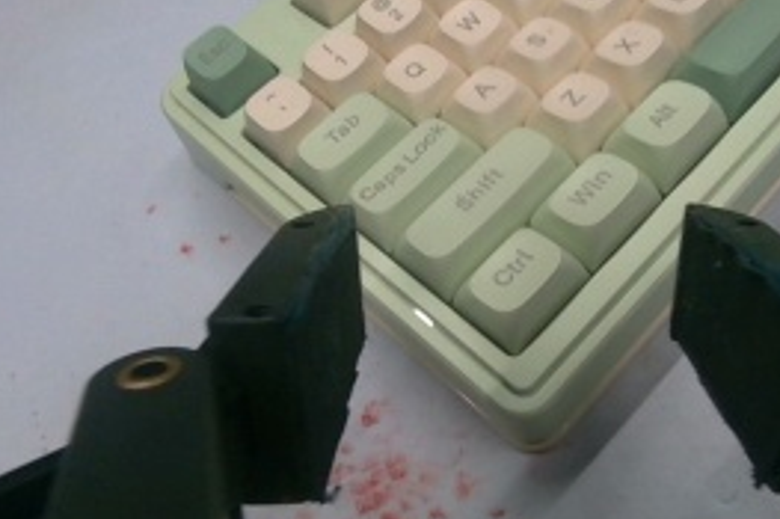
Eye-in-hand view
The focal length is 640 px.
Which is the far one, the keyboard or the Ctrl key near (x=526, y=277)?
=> The keyboard.
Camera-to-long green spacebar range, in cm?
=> 14.0 cm.
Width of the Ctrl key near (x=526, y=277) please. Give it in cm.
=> 2.1 cm.
